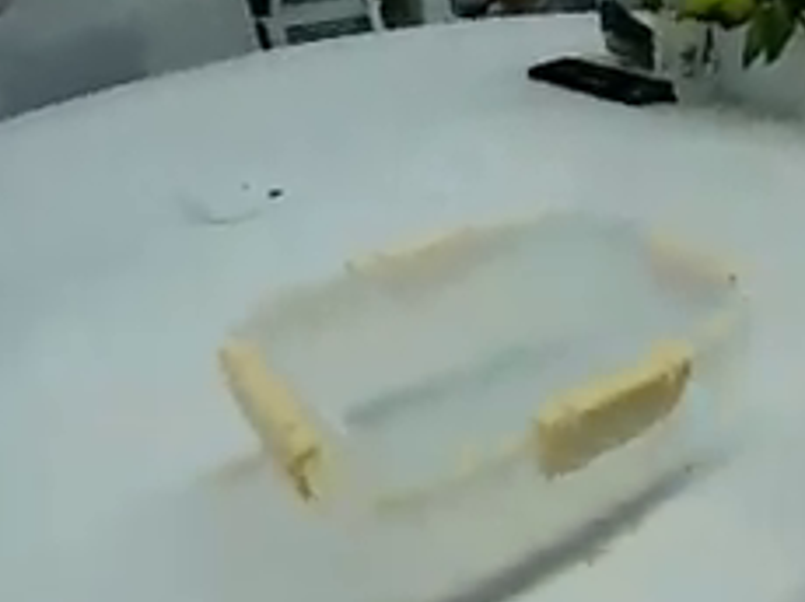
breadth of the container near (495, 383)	12.8 cm.
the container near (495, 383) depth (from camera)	33.5 cm.
